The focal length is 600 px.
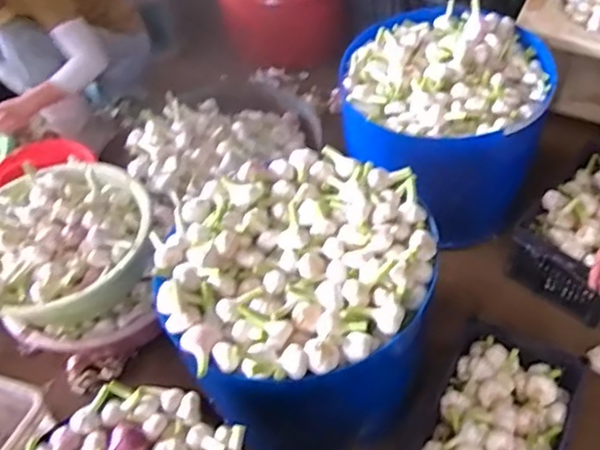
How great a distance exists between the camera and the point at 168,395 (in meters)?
1.097

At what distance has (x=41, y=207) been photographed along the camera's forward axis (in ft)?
4.901

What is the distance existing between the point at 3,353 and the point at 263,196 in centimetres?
90.4

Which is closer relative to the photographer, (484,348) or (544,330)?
(484,348)

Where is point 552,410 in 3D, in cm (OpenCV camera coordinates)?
(55.4, 40.8, 125.0)

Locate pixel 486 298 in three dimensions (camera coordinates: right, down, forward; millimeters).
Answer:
(551, 217, 1712)

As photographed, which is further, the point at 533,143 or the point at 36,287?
the point at 533,143

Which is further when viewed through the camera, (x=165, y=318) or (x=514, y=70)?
(x=514, y=70)

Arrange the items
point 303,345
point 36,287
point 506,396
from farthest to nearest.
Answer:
point 36,287, point 506,396, point 303,345

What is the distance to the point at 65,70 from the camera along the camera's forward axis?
71.20 inches

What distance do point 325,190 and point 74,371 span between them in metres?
0.818

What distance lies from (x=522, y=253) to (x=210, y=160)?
93.6cm

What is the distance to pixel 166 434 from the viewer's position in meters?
1.053

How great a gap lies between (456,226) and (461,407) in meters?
0.577

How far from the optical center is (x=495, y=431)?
1220 millimetres

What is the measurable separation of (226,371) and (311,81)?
1.429 metres

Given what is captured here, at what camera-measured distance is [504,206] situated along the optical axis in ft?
5.461

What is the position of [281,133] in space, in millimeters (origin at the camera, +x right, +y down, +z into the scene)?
(-52, -289, 1926)

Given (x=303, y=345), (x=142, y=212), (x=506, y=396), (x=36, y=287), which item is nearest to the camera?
(x=303, y=345)

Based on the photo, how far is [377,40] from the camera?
1695 mm

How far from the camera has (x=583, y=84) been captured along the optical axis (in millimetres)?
1998

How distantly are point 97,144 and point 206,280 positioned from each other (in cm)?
102.6

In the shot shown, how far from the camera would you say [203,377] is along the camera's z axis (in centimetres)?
109.0
